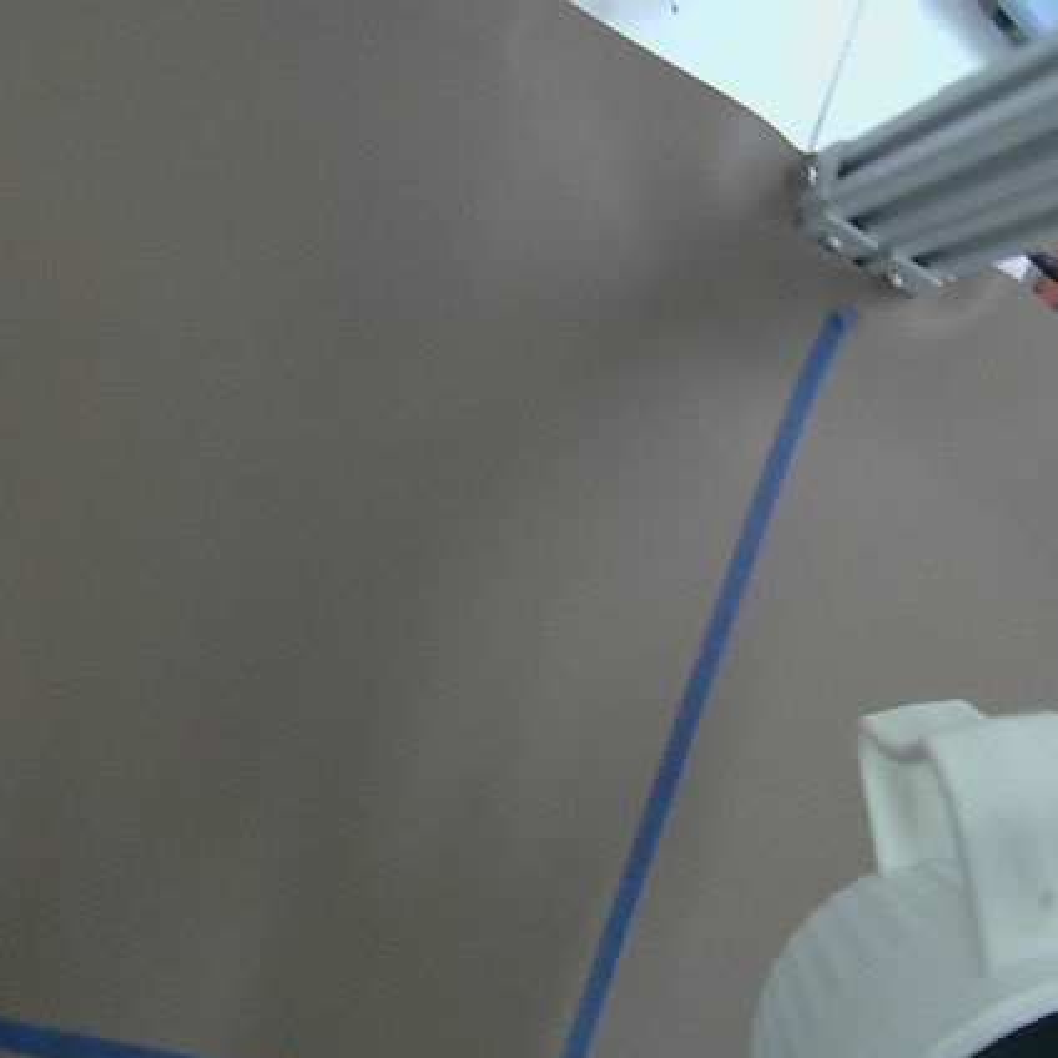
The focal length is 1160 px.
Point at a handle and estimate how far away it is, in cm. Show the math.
Position in the image: (1001, 797)
Endpoints: (976, 713), (1016, 964)
Size in pixels = √((1016 - 976)² + (964 - 713)²) = 254 px
Physical size ≈ 3.0 cm
Distance = focal length · physical size / size in pixels = 1160 · 3.0 / 254 = 13.7 cm
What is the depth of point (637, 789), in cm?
46.1
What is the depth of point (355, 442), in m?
0.41
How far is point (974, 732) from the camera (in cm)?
14.3
